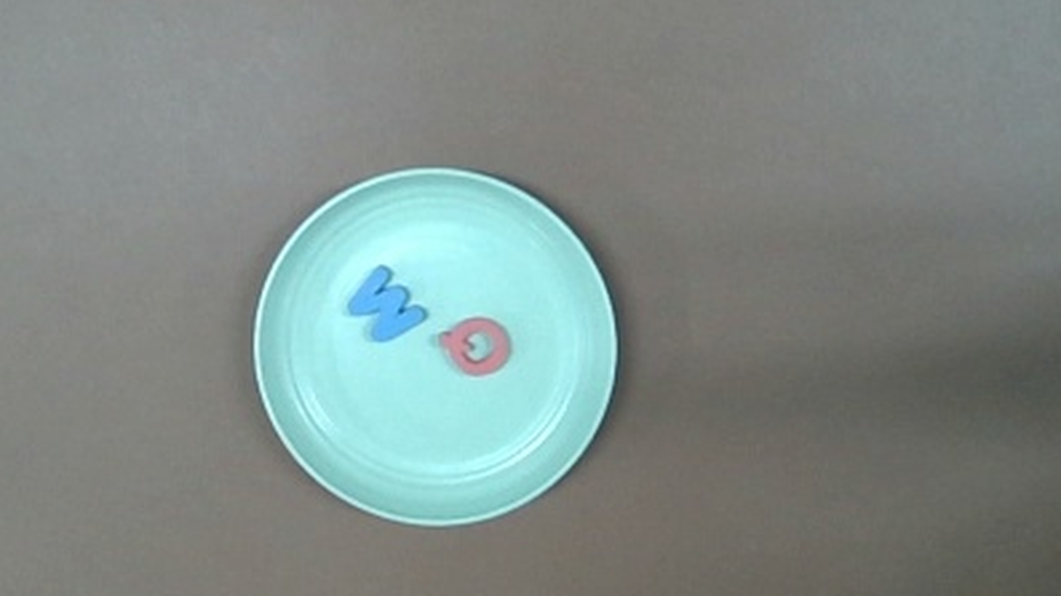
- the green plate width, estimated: 200 millimetres
